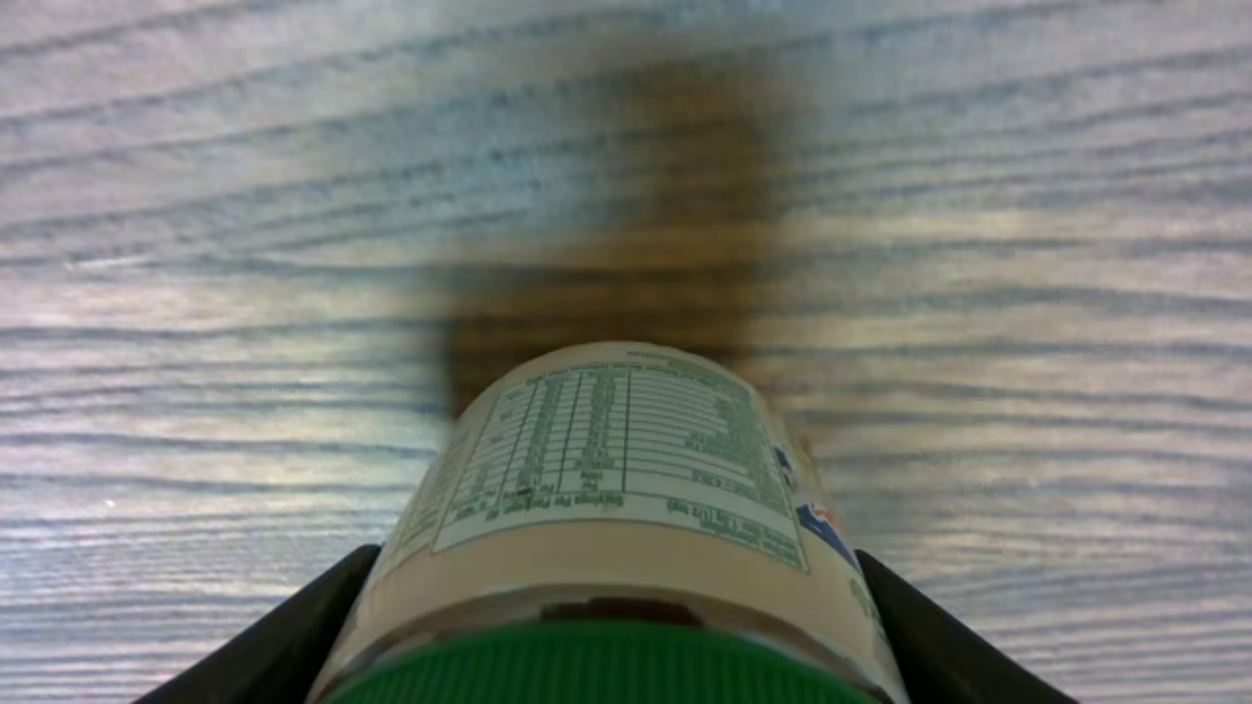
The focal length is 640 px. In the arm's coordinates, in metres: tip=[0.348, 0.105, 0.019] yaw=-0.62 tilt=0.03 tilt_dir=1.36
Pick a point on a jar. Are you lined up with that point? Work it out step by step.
Jar: at (615, 470)
Going straight down, the gripper lands at: (622, 482)
Error right in the picture ≈ 0.000 m
Error up in the picture ≈ 0.028 m
Picture right, in the arm's axes = (cos(yaw), sin(yaw)) = (cos(-0.62), sin(-0.62)) = (0.814, -0.581)
Picture up, in the arm's axes = (-sin(yaw), cos(yaw)) = (0.581, 0.814)
Move = error right × picture right + error up × picture up = 0.000 × (0.814, -0.581) + 0.028 × (0.581, 0.814) = (0.016, 0.023) m
Goal = tip + move = (0.348, 0.105) + (0.016, 0.023) = (0.364, 0.128) m
Length of the move = √(0.016² + 0.023²) = 0.028 m
Lined up (within 0.02 m)? 0.028 ≥ 0.02, so no
